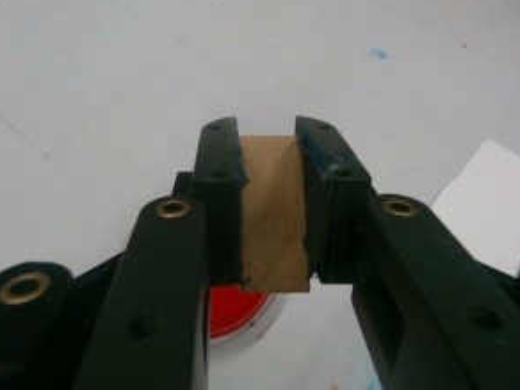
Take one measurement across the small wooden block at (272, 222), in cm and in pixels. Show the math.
Actual size ≈ 3.8 cm
Endpoints: (269, 138), (276, 291)
Size in the image = √((276 − 269)² + (291 − 138)²) = 153 px
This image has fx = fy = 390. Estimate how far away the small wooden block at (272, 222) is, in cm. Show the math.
Distance from the camera = focal length × actual size / size in the image = 390 × 3.8 / 153 = 9.7 cm
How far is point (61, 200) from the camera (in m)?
0.223
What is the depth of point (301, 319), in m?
0.190
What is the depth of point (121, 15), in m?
0.289
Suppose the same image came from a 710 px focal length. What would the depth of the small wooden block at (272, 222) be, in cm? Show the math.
Distance from the camera = focal length × actual size / size in the image = 710 × 3.8 / 153 = 17.6 cm
